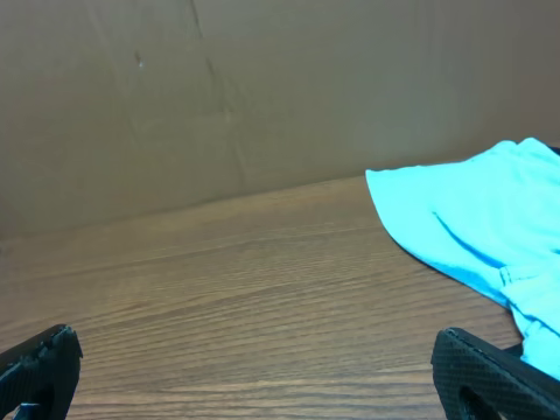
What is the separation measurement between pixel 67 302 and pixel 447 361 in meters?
0.491

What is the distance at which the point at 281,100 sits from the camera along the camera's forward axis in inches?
22.84

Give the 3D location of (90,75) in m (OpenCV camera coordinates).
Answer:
(-0.288, -0.204, 0.552)

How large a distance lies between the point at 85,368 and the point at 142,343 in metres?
0.058

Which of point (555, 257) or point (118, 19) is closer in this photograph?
point (555, 257)

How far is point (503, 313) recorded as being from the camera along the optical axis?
32.4 cm

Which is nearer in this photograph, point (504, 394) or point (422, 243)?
point (504, 394)

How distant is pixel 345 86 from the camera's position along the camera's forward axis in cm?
57.4

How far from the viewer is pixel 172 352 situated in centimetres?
35.3

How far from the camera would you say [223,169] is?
0.631m

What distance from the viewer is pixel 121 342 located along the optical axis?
0.379 metres

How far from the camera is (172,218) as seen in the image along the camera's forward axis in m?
0.629

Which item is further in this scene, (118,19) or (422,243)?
(118,19)

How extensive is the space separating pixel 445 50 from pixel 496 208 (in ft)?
0.836

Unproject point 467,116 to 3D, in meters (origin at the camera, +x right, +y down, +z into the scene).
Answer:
(0.287, -0.145, 0.599)

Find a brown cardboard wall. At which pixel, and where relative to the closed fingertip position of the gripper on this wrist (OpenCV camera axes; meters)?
[236, 93], offset (-0.061, -0.212, 0.479)

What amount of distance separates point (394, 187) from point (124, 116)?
428 millimetres

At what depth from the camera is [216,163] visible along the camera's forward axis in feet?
2.053
